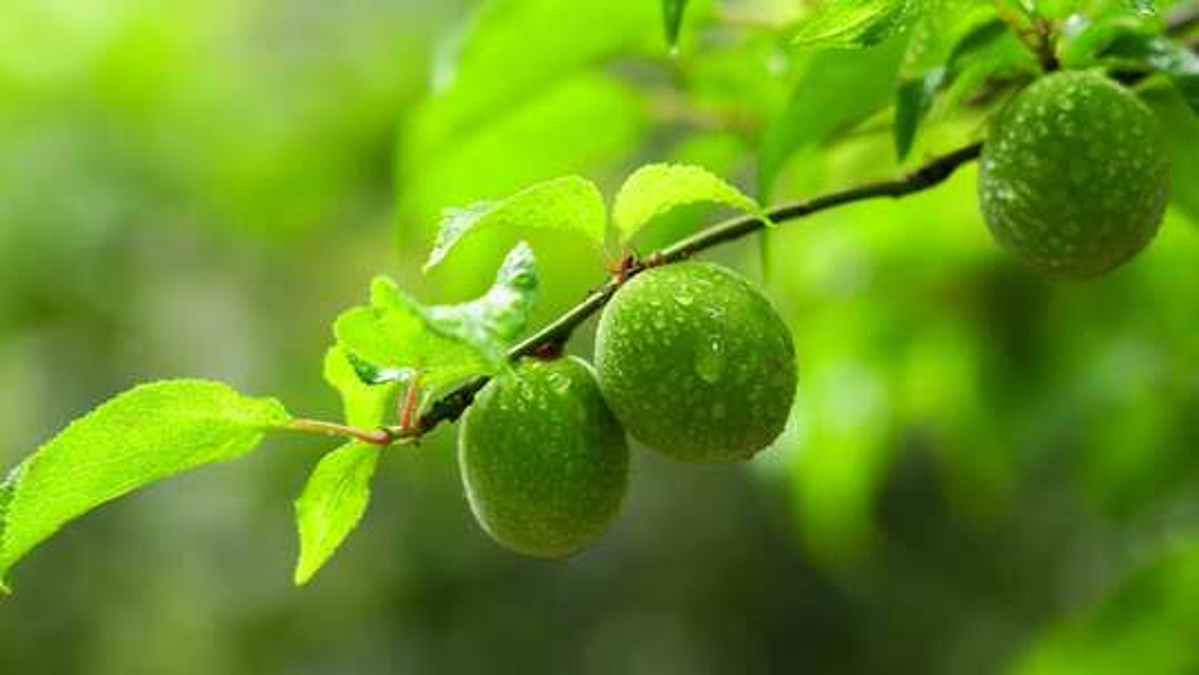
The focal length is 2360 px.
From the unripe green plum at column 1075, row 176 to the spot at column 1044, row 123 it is 1.1 cm.
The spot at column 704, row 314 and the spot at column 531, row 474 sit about 3.6 cm from each other.
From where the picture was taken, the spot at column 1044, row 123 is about 37.0 cm away.
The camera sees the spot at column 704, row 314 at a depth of 35.3 cm.
